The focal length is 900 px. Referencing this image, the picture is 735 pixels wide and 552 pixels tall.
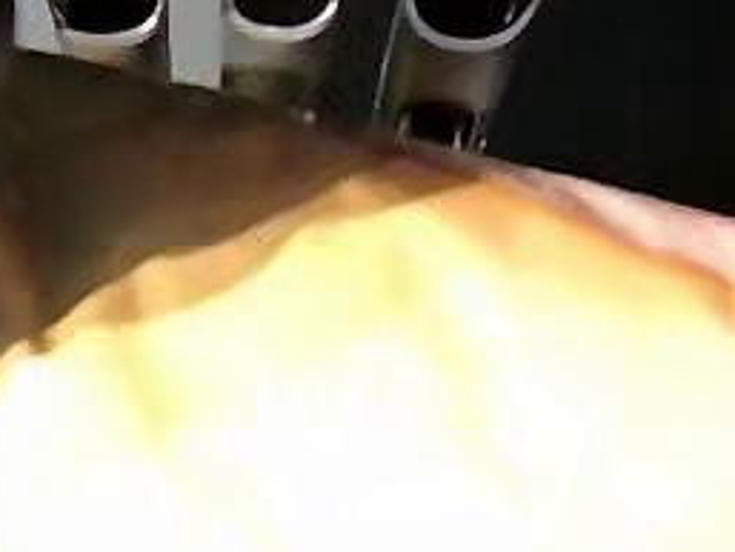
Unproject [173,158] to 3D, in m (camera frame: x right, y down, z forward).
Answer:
(-0.020, -0.012, 0.094)

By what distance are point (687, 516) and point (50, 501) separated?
0.182ft

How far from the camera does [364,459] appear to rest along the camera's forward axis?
0.270 ft

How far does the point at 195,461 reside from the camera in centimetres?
7.9

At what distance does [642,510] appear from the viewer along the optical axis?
0.277 ft

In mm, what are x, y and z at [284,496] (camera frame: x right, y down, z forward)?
(-7, 20, 80)

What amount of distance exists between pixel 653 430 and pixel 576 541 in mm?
12

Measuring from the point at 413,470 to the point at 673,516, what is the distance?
0.071 feet

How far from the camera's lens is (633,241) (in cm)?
9.4

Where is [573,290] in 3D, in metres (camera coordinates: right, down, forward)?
(0.017, 0.002, 0.089)

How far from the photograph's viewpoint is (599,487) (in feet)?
0.28

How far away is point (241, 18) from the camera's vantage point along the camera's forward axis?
115mm

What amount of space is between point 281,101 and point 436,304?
50 mm

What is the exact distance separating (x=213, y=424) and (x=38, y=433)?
0.02 meters

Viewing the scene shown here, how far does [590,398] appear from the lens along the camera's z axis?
86mm

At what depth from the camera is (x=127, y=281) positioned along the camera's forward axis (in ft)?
0.28

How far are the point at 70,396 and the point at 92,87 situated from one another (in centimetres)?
3.9

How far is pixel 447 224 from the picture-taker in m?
0.09
